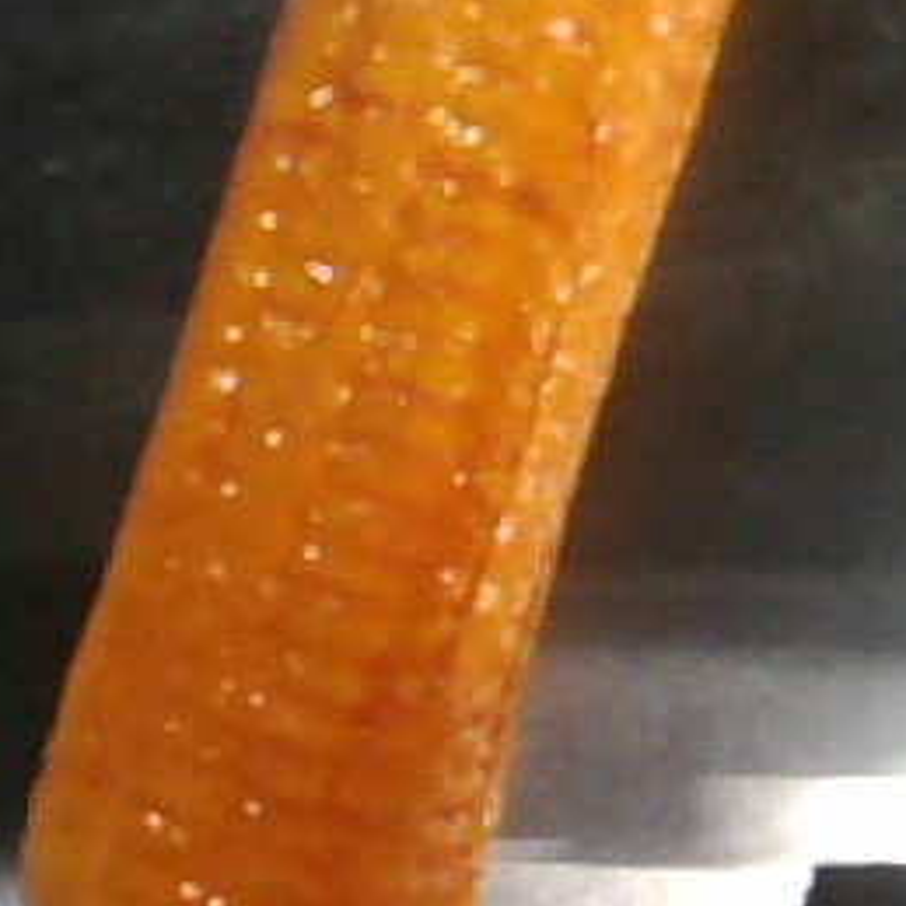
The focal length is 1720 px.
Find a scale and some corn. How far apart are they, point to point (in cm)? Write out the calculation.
Scale: at (834, 627), depth: about 17.1 cm
Corn: at (267, 799), depth: about 13.8 cm
Gap in the image plane: about 5.6 cm
Depth gap = 17.1 - 13.8 = 3.3 cm
Straight-line distance = sqrt(gap in the image plane^2 + depth gap^2) = sqrt(5.6^2 + 3.3^2) = 6.5 cm
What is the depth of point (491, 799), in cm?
14.9
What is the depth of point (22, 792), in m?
0.18
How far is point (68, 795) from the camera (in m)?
0.15
